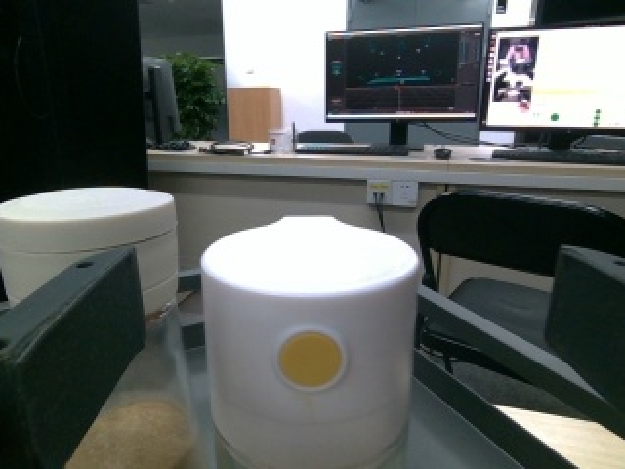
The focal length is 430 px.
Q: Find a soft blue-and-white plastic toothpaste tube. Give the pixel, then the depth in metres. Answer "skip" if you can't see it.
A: skip
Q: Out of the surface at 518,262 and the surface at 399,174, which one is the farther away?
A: The surface at 399,174
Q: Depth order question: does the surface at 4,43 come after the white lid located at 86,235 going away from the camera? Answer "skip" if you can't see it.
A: Yes
